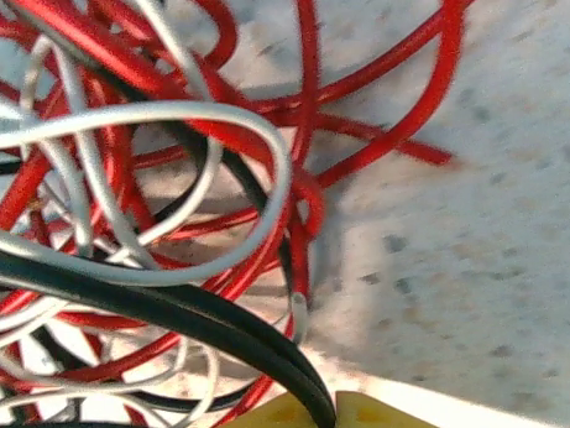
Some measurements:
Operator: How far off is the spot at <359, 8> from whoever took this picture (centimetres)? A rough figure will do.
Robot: ~9 centimetres
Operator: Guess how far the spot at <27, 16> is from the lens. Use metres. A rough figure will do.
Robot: ~0.07 metres
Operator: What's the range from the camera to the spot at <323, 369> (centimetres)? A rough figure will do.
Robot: ~11 centimetres
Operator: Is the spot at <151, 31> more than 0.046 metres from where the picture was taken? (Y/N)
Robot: Y
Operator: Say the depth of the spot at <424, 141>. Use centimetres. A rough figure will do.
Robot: ~9 centimetres
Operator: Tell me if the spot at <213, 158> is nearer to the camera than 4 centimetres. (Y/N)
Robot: N
